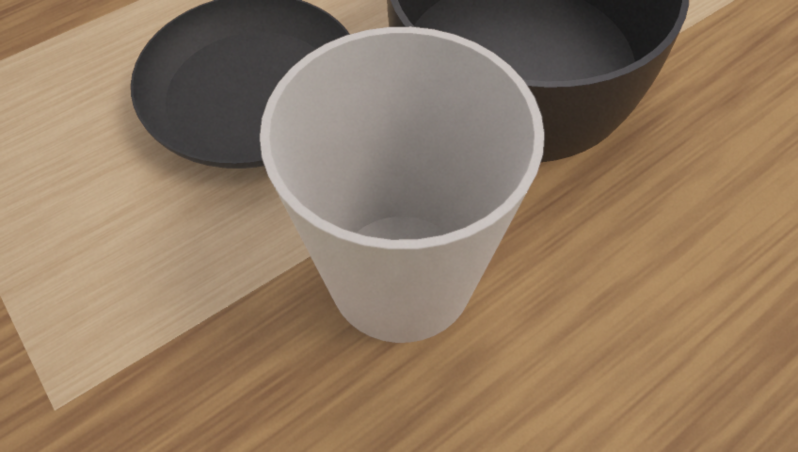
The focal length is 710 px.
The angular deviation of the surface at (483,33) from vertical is 90 degrees.
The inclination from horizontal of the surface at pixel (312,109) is 82 degrees.
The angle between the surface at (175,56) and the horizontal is 38 degrees.
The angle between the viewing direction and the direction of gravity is 32 degrees.
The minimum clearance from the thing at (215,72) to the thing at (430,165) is 4 cm.
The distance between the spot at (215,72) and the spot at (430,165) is 15 cm.
